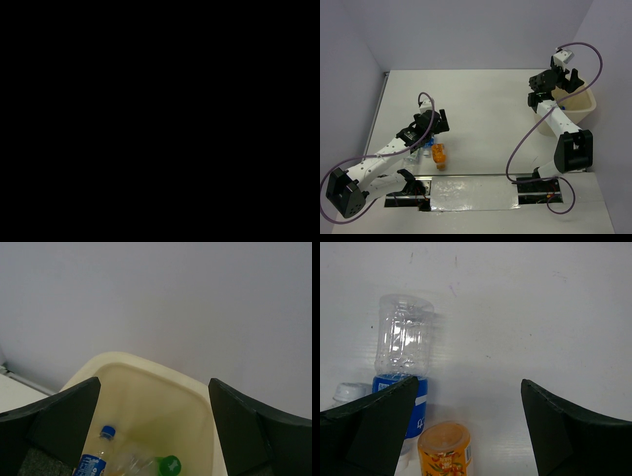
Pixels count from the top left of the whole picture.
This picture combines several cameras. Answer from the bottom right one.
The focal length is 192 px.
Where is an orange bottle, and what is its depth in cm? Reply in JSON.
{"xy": [444, 449], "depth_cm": 20.9}
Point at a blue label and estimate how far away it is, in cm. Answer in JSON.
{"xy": [419, 410], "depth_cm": 22.3}
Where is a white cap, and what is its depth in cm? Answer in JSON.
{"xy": [349, 390], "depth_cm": 21.3}
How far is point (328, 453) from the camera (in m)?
0.063
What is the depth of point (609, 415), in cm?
32.0
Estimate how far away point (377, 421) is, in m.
0.092
